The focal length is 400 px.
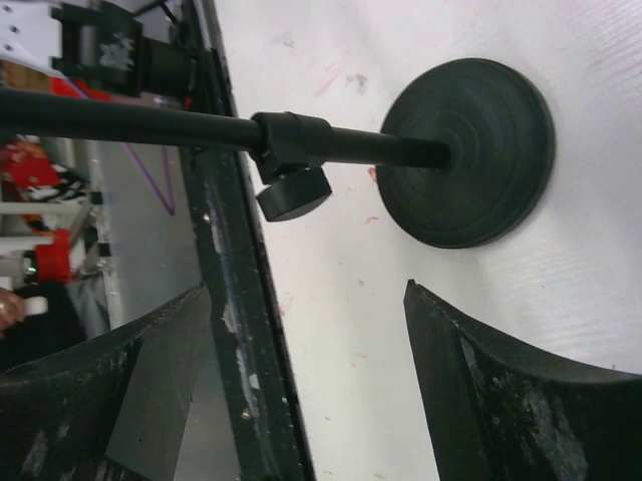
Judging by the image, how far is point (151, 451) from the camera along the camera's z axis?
0.10m

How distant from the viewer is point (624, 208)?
0.19 m

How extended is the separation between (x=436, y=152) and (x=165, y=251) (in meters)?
0.49

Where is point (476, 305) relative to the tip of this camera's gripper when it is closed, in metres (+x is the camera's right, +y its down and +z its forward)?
(0.103, 0.020, 0.099)

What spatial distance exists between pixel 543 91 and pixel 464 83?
4.3 cm

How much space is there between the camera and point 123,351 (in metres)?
0.09

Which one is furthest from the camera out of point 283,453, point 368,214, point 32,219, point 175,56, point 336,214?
point 32,219

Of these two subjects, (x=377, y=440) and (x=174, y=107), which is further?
(x=174, y=107)

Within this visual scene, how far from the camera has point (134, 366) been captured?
0.292ft

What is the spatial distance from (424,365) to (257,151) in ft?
0.32

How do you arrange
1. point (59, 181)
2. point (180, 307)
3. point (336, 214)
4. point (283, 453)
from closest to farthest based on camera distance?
point (180, 307) → point (336, 214) → point (283, 453) → point (59, 181)

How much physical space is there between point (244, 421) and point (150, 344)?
40.8cm

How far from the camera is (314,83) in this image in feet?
1.14

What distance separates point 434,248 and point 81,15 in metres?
0.41

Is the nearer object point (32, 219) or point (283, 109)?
point (283, 109)

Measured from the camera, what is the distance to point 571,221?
0.681ft

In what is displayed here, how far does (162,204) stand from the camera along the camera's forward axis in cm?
60.7

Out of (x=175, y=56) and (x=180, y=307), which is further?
(x=175, y=56)

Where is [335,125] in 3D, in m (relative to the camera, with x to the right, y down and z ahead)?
(0.010, -0.098, 0.329)

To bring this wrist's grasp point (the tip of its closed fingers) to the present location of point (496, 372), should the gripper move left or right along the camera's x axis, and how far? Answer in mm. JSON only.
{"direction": "right", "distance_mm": 38}

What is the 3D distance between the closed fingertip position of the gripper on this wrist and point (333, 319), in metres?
0.20

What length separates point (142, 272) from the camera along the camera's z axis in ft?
2.24

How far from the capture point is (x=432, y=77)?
0.817 feet

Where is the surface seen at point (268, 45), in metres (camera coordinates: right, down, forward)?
(-0.056, -0.198, 0.392)

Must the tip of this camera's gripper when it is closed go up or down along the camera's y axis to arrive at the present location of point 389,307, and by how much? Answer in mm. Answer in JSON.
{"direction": "down", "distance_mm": 29}

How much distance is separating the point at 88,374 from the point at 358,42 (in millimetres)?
306

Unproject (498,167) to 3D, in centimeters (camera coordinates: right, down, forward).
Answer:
(9.8, -4.2, 22.0)
